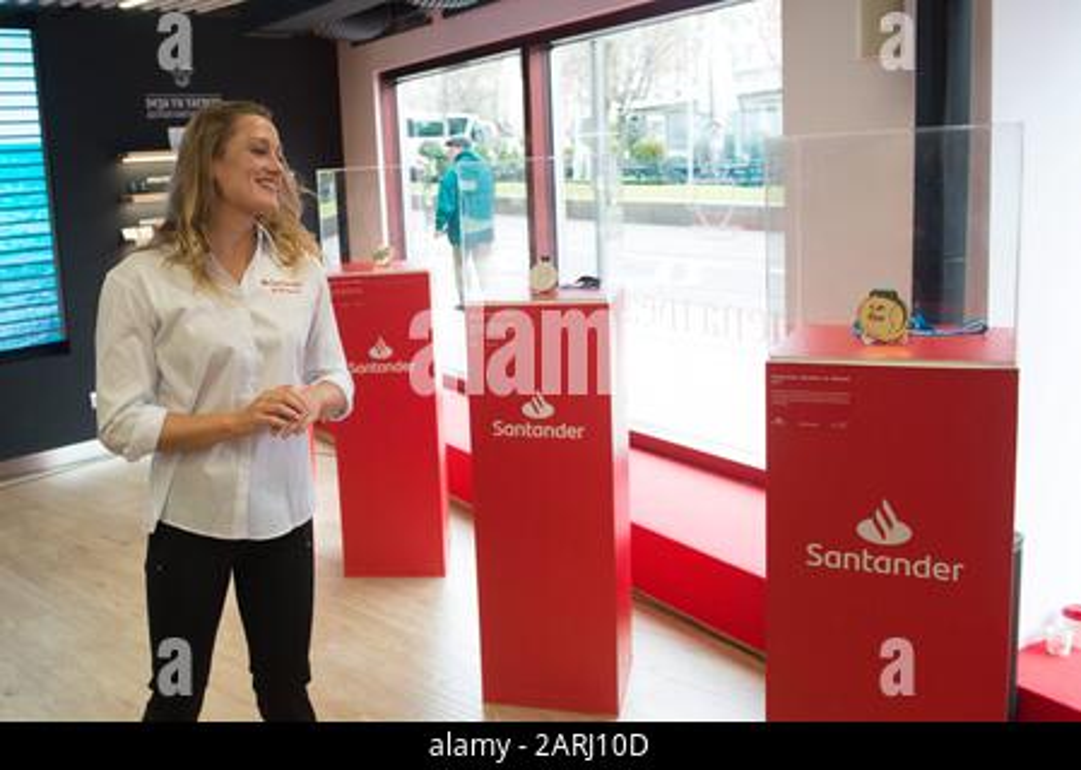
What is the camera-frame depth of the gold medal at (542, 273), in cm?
306.3
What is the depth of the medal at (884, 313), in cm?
226.4
